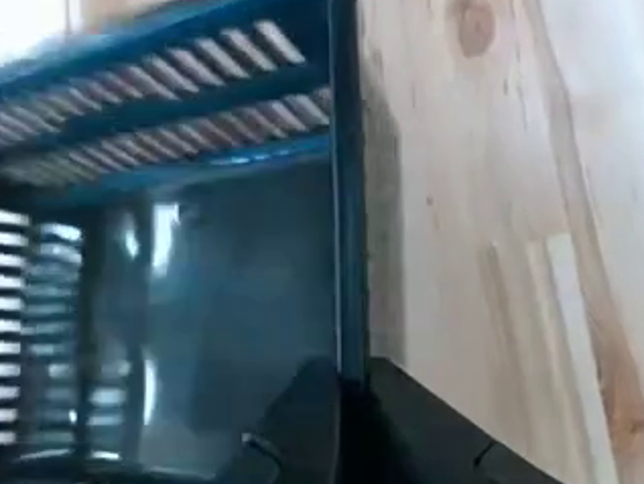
Prompt: The point at (104,118) from the point at (608,369), distance? Report lengths in mm. Reply in plain English.
Response: Approximately 219 millimeters.

Prompt: So how far away from us is the point at (608,369) in this picture? Report lengths in mm. Reply in plain English.
Response: The depth is 274 millimeters.

Prompt: please estimate depth for the point at (592,19)
Report lengths in mm. Reply in plain English.
Response: I'd say 302 millimeters.

Prompt: Depth reading at the point at (606,53)? Report lengths in mm. Reply in plain English.
Response: Looks like 297 millimeters.

Prompt: From this vantage point, how far off is the point at (104,118)? Report lengths in mm. Reply in plain English.
Response: Approximately 192 millimeters.

Prompt: Determine the distance from the point at (628,167) to the point at (545,482). Report lengths in mm. Reply in plain English.
Response: Roughly 251 millimeters.

Prompt: Any idea how far the point at (606,53) is from the point at (582,320)? Report lengths in mm. Reply in plain English.
Response: Just about 118 millimeters.

